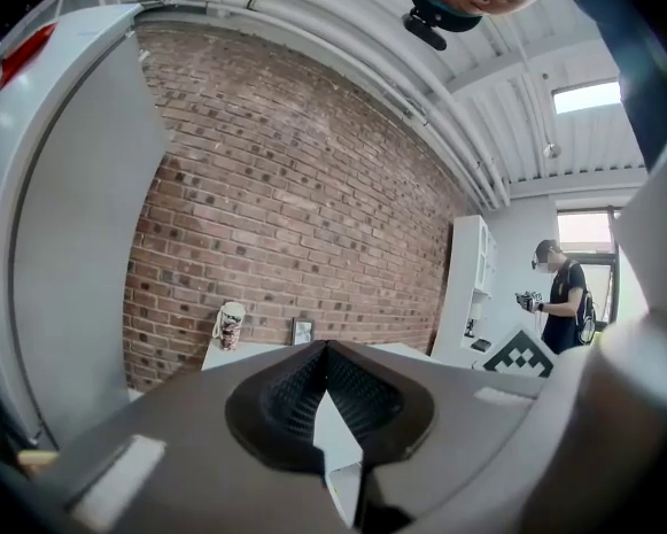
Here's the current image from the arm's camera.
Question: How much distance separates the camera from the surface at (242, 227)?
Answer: 65.5 cm

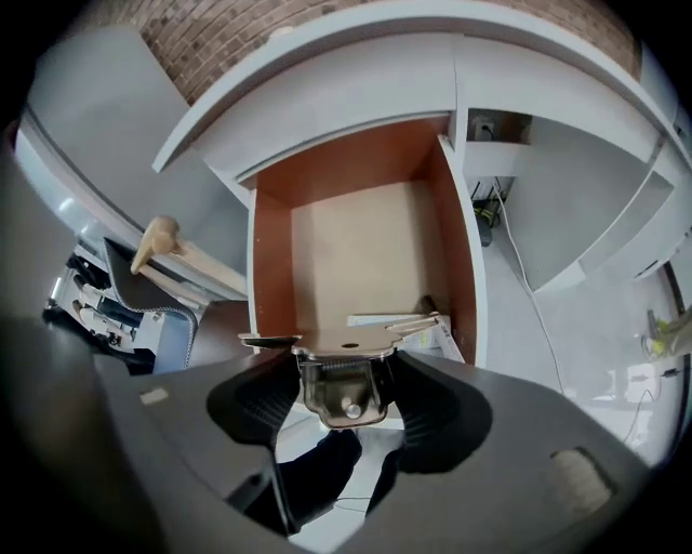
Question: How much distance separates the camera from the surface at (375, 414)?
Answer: 6.8 cm

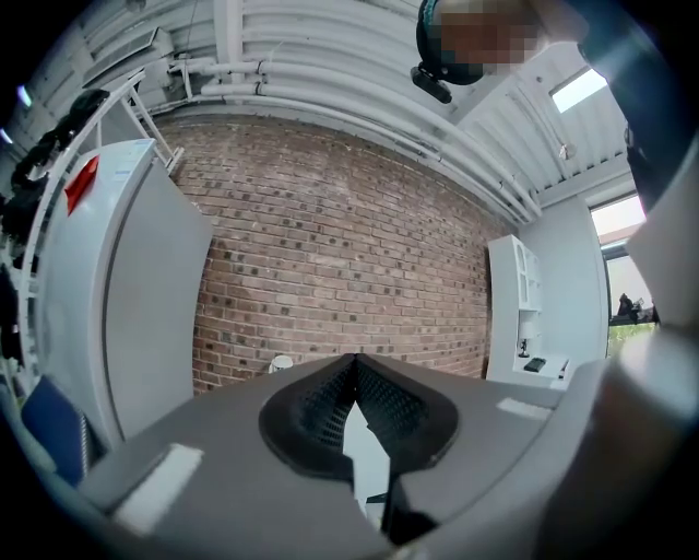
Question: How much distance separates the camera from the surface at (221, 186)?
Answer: 73.7 cm

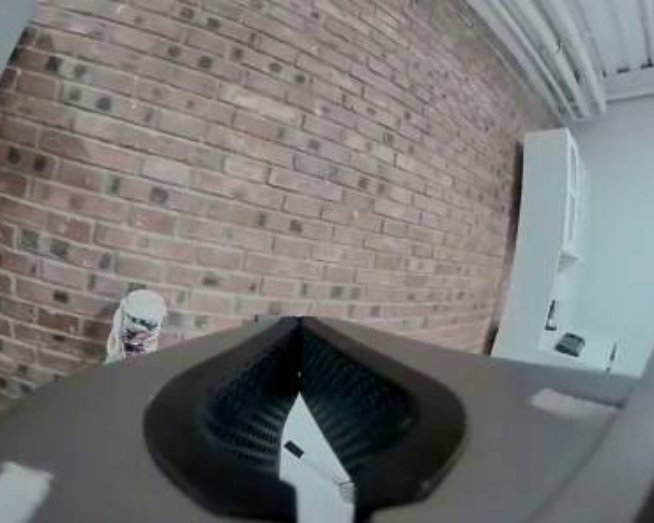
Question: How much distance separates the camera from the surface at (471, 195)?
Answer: 112.0 cm

